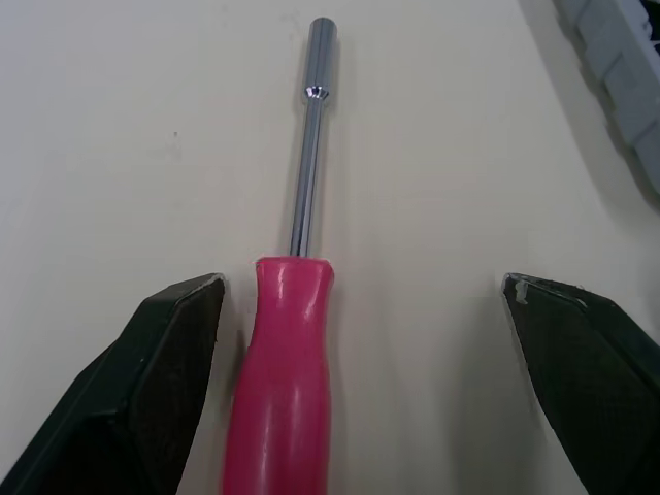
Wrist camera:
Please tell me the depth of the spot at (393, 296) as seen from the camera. 4.0in.
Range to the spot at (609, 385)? 2.5in.
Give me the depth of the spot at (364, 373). 3.7in.
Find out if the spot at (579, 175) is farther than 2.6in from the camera Yes.
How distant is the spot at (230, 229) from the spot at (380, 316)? 1.8in.
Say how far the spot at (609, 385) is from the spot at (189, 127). 4.7in.
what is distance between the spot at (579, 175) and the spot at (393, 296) 2.6in.
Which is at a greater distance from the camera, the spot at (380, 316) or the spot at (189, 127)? The spot at (189, 127).
